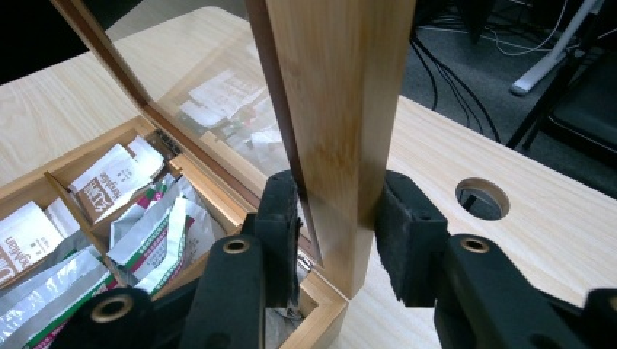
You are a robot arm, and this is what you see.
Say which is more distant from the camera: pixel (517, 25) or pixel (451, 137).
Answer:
pixel (517, 25)
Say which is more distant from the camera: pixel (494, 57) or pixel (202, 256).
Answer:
pixel (494, 57)
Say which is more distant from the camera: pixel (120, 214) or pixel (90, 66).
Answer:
pixel (90, 66)
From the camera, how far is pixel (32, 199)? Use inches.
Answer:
9.1
